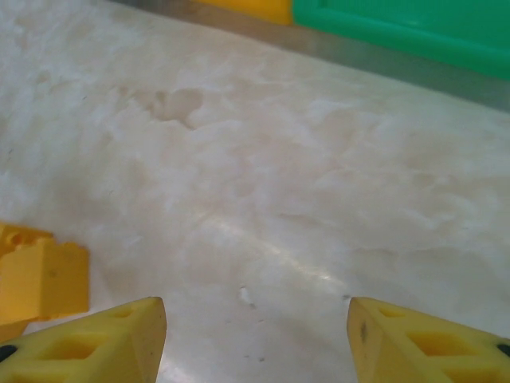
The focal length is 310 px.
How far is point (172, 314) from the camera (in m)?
0.167
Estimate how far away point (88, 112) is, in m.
0.235
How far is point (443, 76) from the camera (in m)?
0.154
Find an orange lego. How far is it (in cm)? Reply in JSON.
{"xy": [40, 279], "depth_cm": 16.4}
